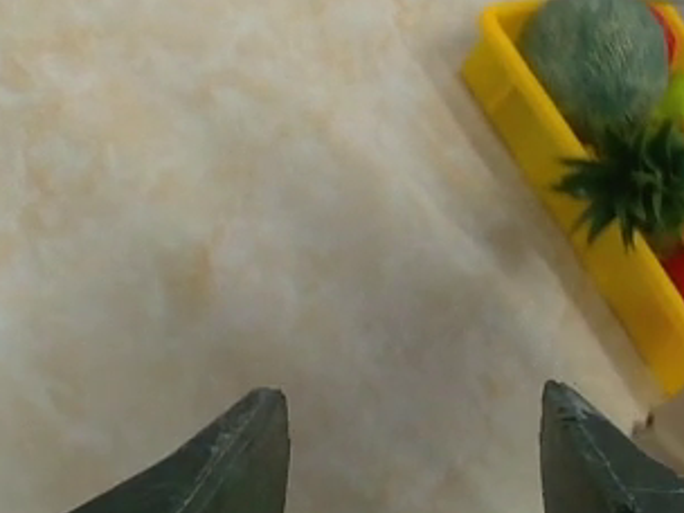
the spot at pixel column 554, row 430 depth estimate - 12.7 cm
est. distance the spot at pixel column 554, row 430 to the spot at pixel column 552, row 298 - 52.9 cm
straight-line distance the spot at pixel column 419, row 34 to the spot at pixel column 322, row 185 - 19.5 cm
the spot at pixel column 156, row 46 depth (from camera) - 59.1 cm
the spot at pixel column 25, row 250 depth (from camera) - 48.3 cm
